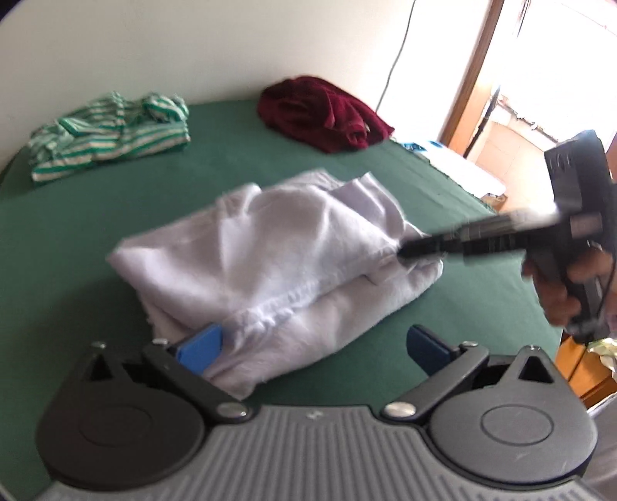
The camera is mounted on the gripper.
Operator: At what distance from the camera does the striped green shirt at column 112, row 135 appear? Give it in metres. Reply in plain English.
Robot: The striped green shirt at column 112, row 135 sits about 0.312 m away.
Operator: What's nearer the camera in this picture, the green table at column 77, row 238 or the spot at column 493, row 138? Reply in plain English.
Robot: The green table at column 77, row 238 is nearer the lens.
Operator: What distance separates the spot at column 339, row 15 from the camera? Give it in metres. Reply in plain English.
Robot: Somewhere near 0.581 m.
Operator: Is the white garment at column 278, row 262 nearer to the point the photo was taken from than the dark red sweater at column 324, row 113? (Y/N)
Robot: Y
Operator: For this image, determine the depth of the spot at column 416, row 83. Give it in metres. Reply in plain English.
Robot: Looks like 0.972 m.
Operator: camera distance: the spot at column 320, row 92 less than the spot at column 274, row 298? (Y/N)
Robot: N
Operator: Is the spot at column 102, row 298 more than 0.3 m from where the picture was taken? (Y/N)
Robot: N
